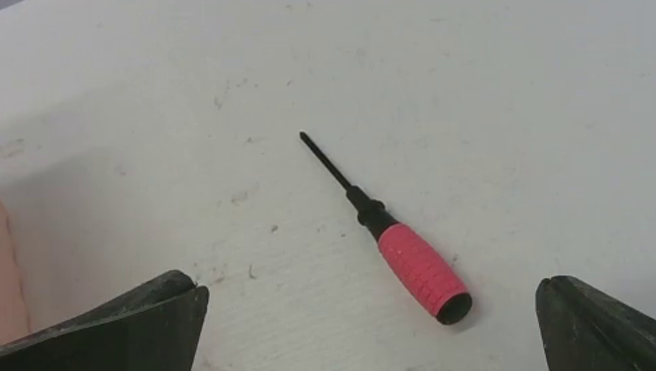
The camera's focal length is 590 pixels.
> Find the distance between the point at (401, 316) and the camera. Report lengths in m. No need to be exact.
Around 0.27m
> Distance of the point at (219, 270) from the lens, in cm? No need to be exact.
Around 32cm
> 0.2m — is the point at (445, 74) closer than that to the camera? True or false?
False
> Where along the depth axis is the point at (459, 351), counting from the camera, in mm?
Around 254mm
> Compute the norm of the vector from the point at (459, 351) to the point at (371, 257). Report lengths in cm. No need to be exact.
Around 7cm
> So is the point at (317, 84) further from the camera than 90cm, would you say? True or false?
False
